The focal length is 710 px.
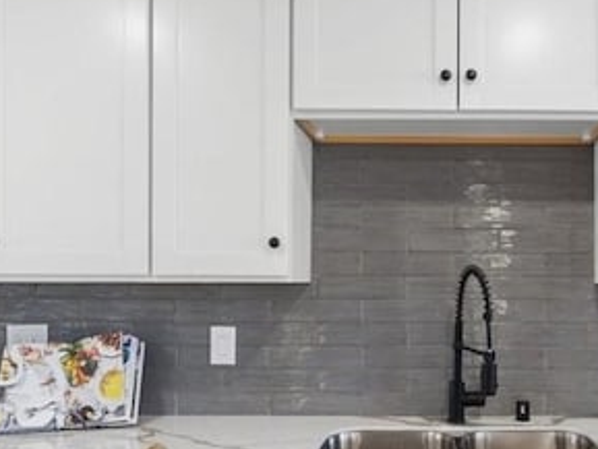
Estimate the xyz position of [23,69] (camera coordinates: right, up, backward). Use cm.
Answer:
(-69, 40, -204)

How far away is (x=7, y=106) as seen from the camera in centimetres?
205

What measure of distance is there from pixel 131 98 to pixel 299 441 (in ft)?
3.29

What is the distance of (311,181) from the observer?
7.37ft

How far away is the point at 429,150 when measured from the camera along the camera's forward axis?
7.22ft

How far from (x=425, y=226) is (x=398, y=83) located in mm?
508

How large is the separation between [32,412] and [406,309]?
1074 millimetres

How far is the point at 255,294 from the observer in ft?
7.46

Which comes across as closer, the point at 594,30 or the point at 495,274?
the point at 594,30

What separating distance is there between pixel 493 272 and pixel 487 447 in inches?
21.0

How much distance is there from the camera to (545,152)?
213 cm

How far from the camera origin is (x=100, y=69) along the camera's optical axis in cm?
201

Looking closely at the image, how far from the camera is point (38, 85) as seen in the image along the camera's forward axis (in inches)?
80.2

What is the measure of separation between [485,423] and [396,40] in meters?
1.14

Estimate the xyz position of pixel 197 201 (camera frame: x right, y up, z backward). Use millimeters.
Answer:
(-252, 57, -1955)

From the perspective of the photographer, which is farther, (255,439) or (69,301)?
(69,301)

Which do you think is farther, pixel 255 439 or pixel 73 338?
pixel 73 338

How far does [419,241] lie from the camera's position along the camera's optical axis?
7.19 ft

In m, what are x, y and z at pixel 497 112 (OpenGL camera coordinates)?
(0.52, 0.30, -1.83)

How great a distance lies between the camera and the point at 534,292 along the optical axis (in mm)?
2114

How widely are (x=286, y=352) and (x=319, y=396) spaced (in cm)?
17
